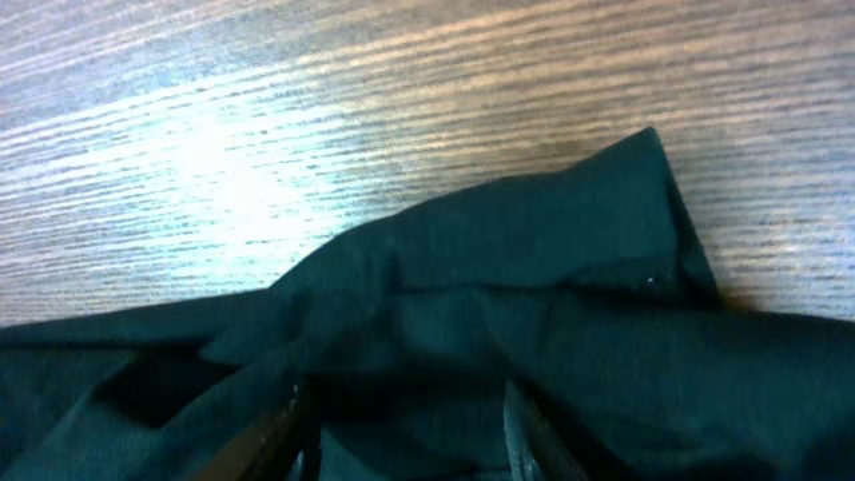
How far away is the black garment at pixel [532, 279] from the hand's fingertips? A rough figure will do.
4 cm

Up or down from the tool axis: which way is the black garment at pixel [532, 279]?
up

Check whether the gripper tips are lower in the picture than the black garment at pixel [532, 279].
yes

